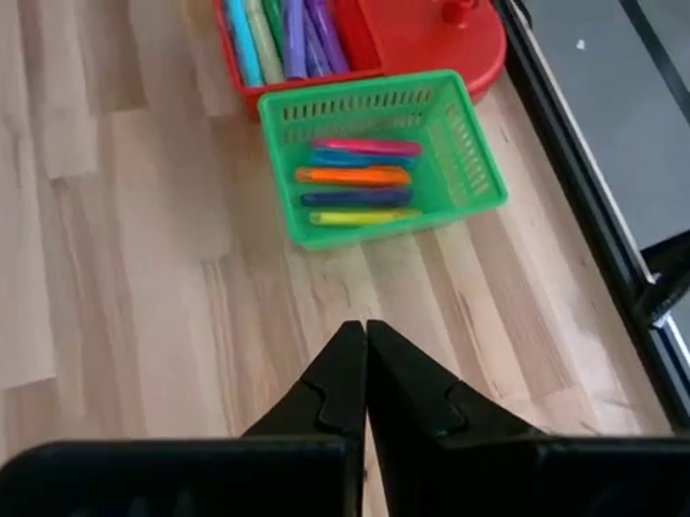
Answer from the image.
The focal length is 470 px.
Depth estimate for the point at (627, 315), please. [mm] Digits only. 367
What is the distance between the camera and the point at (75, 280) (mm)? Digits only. 312
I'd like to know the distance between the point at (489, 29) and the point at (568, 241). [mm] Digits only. 198
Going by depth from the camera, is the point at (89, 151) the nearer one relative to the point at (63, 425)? nope
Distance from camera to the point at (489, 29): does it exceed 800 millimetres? nope
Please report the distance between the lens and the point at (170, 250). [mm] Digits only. 330
